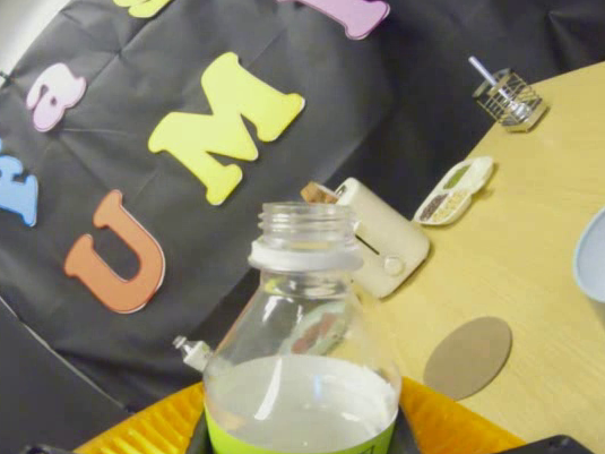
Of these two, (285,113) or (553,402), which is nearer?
(553,402)

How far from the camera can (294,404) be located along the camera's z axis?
8.7 cm

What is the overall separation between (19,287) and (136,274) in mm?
474

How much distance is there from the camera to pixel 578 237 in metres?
0.28

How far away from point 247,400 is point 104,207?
0.96 meters

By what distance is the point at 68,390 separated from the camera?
0.78 metres

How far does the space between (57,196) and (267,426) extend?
3.599 ft

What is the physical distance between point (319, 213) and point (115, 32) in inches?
44.25

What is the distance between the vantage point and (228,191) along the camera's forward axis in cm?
84.2

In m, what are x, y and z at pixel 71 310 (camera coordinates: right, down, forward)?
(-0.688, 0.285, 0.901)

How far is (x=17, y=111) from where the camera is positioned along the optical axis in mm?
880

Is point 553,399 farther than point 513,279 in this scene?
No

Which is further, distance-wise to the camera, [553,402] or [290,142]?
[290,142]

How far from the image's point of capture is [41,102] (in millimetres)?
869

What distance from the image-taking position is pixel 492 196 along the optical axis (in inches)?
21.29

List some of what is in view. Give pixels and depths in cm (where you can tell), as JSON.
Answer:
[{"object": "round brown coaster", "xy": [468, 358], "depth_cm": 29.9}, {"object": "bottle", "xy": [299, 402], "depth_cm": 8.7}, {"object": "cream-coloured toaster-like box", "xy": [382, 236], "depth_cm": 50.6}, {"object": "small wire basket", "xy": [509, 99]}, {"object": "oval dish", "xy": [457, 190]}]

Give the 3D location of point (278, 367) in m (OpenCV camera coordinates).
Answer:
(-0.006, 0.044, 0.093)

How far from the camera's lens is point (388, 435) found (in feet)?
0.31
